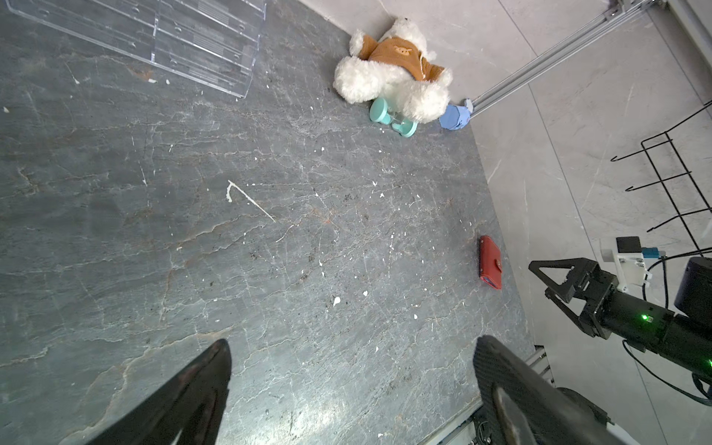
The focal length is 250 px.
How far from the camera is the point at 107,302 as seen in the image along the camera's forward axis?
20.4cm

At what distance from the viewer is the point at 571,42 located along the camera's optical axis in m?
0.68

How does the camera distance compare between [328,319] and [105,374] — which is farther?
[328,319]

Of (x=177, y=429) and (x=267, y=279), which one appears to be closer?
(x=177, y=429)

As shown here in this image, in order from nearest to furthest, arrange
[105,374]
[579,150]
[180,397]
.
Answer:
1. [180,397]
2. [105,374]
3. [579,150]

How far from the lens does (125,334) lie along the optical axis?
0.20 metres

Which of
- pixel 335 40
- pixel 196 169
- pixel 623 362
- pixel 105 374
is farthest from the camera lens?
pixel 623 362

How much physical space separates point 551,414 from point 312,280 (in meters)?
0.28

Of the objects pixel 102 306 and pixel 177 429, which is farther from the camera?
pixel 102 306

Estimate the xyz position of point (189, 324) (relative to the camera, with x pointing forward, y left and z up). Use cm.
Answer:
(23.2, 15.5, -9.9)

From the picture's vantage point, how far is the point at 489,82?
798 mm

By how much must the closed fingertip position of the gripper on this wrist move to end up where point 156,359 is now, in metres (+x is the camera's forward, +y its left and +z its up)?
(0.118, 0.168, -0.068)

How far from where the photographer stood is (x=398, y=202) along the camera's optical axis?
0.48 meters

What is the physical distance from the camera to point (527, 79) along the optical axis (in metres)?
0.76

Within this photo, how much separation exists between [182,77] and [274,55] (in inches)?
5.91

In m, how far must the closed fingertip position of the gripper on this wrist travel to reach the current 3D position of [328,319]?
0.24

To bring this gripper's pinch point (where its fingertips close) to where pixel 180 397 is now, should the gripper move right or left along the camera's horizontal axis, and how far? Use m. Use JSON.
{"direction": "left", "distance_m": 0.047}

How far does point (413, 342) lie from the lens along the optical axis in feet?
1.30

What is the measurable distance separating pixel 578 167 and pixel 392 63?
1.940 ft

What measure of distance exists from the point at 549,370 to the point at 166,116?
97.5 cm

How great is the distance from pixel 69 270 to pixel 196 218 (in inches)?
3.74

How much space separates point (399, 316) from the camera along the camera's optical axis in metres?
0.40

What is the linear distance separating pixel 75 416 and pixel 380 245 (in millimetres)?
350

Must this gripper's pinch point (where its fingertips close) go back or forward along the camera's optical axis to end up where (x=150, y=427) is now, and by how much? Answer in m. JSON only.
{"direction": "back", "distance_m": 0.035}

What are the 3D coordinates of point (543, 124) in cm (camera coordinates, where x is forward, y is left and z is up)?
(74.0, -55.9, 24.1)

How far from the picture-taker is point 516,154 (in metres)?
0.79

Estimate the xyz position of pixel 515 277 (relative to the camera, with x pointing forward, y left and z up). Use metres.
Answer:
(0.757, -0.486, -0.188)
